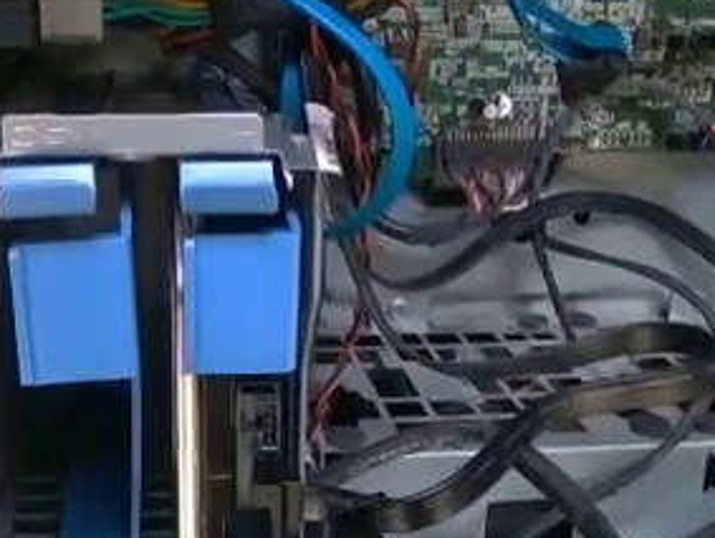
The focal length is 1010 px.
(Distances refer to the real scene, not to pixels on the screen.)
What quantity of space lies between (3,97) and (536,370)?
0.596 ft

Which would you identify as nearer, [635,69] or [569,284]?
[635,69]

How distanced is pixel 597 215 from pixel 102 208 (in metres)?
0.22

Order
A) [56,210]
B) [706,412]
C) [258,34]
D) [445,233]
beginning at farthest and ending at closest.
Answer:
[445,233]
[706,412]
[258,34]
[56,210]

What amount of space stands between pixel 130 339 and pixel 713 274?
9.75 inches

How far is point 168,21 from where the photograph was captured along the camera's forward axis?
9.09 inches

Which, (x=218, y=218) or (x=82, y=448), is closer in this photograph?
(x=218, y=218)

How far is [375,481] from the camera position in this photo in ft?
0.82

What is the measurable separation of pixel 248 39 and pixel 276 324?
11.2 cm

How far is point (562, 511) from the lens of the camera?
267 mm

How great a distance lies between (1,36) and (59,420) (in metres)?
0.17

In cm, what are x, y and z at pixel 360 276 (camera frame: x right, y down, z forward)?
(0.0, 0.2, 32.4)

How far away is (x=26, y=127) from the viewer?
0.528 feet

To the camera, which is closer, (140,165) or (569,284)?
(140,165)

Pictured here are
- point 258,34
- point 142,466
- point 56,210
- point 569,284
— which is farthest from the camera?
point 569,284

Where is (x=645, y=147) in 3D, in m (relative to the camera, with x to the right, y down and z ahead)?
(0.091, -0.039, 0.336)

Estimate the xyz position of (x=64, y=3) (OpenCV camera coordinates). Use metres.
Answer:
(-0.061, -0.056, 0.203)

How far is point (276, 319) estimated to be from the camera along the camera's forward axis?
0.18m

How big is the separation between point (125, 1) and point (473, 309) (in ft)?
0.57

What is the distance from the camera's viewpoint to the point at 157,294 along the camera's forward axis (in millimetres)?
185

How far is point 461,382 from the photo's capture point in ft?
0.98

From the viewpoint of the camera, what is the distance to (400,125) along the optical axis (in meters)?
0.21

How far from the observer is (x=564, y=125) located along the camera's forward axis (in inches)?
12.76
